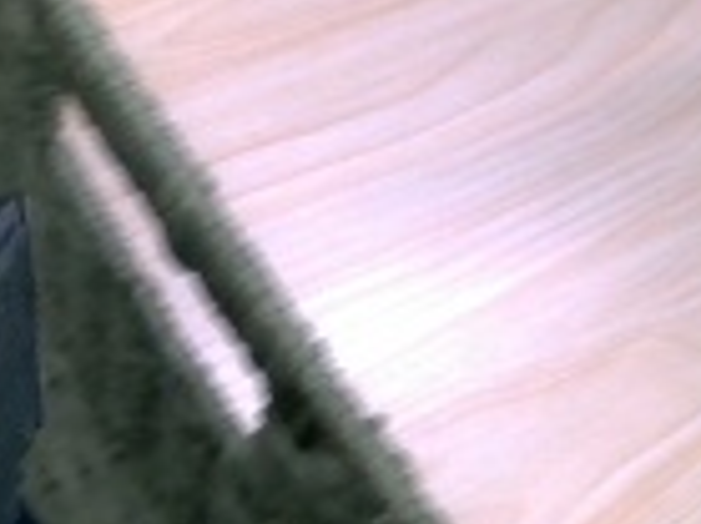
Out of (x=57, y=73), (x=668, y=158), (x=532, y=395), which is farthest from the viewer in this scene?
(x=668, y=158)

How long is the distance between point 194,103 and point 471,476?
0.14 metres

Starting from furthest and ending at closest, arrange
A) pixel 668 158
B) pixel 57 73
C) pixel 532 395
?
pixel 668 158
pixel 532 395
pixel 57 73

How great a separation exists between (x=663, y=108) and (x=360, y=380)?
16.9cm

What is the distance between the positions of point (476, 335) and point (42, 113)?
146 mm

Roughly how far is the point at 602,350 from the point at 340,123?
0.11 meters

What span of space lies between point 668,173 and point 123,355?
0.21 m

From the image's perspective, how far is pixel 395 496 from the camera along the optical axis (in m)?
0.15

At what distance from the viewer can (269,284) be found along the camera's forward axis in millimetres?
167

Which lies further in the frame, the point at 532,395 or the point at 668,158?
the point at 668,158

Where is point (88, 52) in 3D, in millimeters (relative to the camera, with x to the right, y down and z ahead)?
(-45, -36, 185)

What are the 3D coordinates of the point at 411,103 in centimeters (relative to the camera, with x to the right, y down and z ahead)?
(2.0, -5.3, 36.5)

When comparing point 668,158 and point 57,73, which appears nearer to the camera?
point 57,73

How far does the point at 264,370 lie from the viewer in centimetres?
17.0

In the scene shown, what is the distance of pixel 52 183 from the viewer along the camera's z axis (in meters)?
0.23

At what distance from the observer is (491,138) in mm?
365

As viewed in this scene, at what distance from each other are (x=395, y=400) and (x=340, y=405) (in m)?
0.14

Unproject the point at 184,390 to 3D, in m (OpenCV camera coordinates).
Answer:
(-0.032, 0.025, 0.212)

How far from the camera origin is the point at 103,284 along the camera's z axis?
0.23 metres

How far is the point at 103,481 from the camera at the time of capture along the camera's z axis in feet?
0.85

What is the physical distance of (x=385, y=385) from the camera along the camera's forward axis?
0.30m

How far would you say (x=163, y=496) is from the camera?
249mm
